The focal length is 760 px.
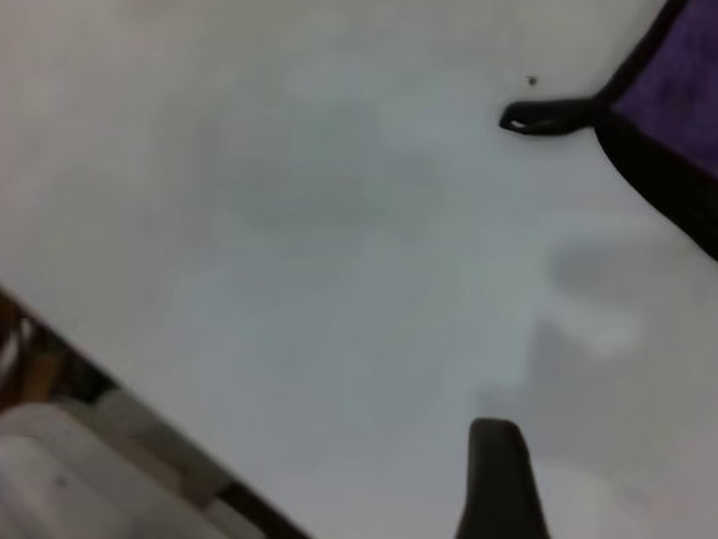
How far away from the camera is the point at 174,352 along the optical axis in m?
0.397

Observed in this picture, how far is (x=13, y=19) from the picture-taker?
1.379 ft

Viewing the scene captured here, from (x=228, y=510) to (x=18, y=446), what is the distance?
117mm

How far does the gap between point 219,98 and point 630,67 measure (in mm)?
198

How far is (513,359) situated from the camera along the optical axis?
353 mm

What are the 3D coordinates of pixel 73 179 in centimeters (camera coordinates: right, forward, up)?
(-15.3, 41.2, 4.8)

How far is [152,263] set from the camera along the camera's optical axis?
40.0 centimetres

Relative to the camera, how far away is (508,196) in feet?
1.163

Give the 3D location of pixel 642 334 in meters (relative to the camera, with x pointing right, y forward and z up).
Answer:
(0.125, 0.339, -0.029)

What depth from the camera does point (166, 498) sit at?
0.388m

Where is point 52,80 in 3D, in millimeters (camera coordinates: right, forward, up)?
(-165, 415, 102)

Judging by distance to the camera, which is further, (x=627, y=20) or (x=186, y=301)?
(x=186, y=301)

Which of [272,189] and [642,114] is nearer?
[642,114]

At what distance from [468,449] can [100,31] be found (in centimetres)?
36.6

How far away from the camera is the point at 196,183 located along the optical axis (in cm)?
39.5

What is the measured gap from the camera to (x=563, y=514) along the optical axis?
1.142 feet

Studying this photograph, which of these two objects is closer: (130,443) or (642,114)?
(642,114)

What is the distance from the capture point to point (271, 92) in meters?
0.385

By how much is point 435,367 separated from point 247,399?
0.321 feet

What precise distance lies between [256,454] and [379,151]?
0.538 feet

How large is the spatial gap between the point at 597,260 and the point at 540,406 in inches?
2.82
